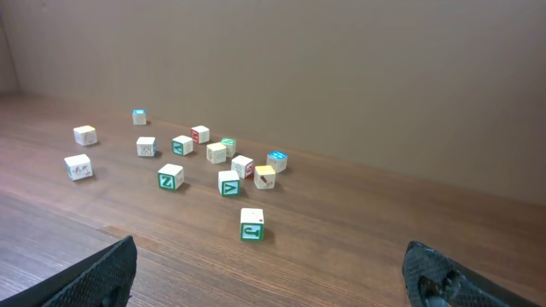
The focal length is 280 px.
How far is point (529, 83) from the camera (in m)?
0.47
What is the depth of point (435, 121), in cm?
53.4
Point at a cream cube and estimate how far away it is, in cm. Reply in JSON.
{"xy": [84, 132], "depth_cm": 55.2}
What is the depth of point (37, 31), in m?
0.75
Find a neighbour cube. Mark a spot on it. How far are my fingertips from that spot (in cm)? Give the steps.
Where the fingertips would meet: pixel (269, 254), depth ≈ 9.5 cm
Neighbour cube: pixel (171, 171), depth ≈ 44.6 cm
Ahead = object depth − fingertip depth = 44.6 − 9.5 = 35.1 cm
Right of the fingertips ≈ -15.9 cm
Down from the fingertips ≈ -0.4 cm
Straight-line distance = √(ahead² + right² + down²) = √(35.1² + (-15.9)² + (-0.4)²) = 38.5 cm
